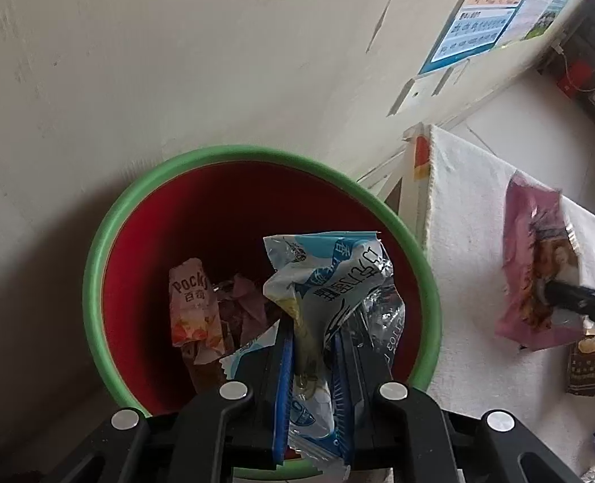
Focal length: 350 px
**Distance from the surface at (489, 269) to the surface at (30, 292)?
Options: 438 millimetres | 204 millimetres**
438 millimetres

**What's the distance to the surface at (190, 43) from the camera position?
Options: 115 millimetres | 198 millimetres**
198 millimetres

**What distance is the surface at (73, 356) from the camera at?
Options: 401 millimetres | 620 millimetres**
401 millimetres

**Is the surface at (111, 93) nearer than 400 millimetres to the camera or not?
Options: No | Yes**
Yes

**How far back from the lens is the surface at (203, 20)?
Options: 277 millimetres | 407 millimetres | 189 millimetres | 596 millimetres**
189 millimetres

